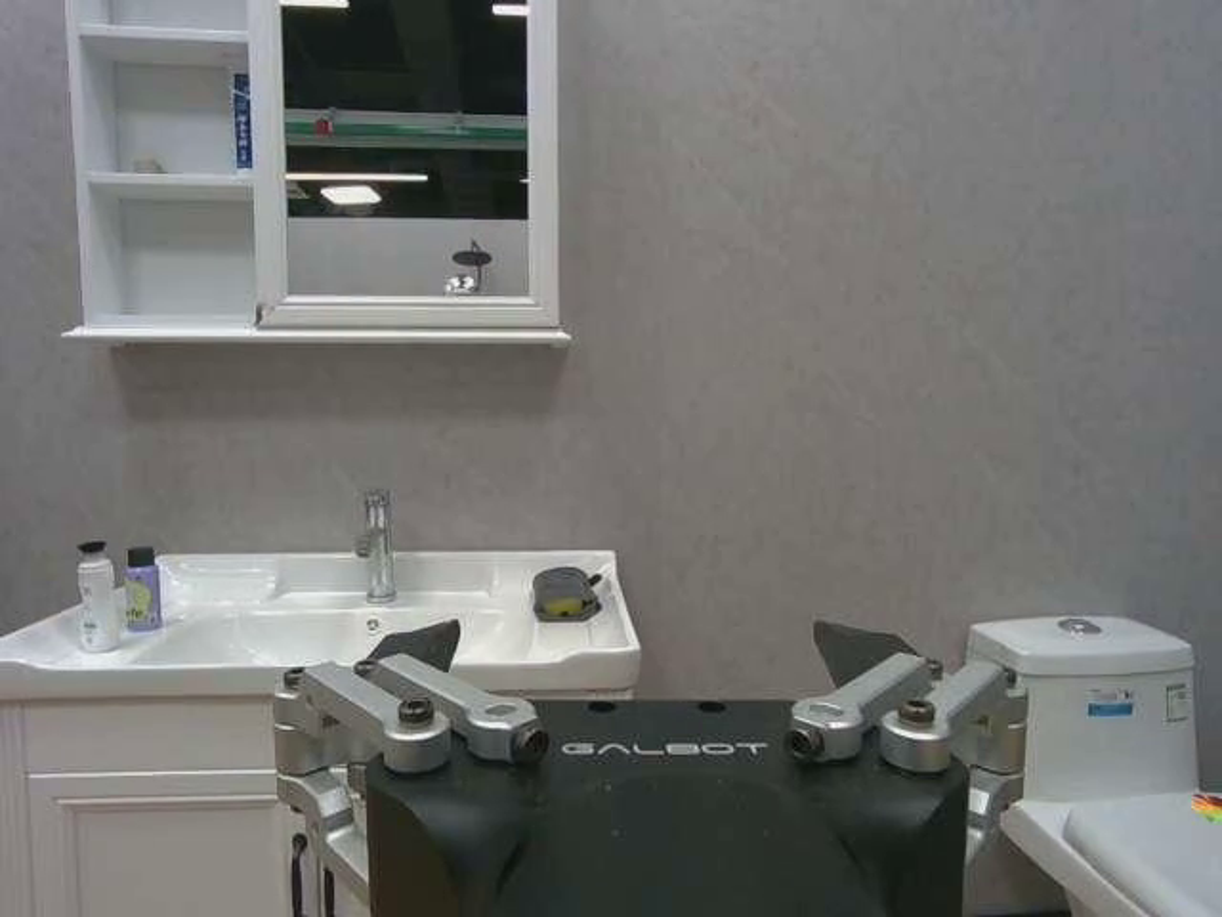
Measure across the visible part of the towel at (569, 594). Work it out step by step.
Actual size ≈ 10.5 cm
Edge pixels: (531, 594), (596, 594)
Apparent size = 596 - 531 = 65 px
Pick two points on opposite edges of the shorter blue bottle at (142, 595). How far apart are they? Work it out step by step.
Actual size ≈ 12.5 cm
Edge pixels: (140, 547), (144, 631)
Apparent size = √((144 - 140)² + (631 - 547)²) = 84 px
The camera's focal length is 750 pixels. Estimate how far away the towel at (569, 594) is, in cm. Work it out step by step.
Distance from the camera = focal length · actual size / apparent size = 750 · 10.5 / 65 = 121.2 cm
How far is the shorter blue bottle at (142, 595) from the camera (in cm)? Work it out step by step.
Distance from the camera = focal length · actual size / apparent size = 750 · 12.5 / 84 = 111.6 cm
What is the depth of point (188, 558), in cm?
131.0
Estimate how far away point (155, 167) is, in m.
1.23
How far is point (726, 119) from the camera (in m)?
1.32
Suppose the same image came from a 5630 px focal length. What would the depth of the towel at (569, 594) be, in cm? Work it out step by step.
Distance from the camera = focal length · actual size / apparent size = 5630 · 10.5 / 65 = 909.5 cm
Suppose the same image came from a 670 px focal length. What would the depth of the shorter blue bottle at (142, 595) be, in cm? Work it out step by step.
Distance from the camera = focal length · actual size / apparent size = 670 · 12.5 / 84 = 99.7 cm
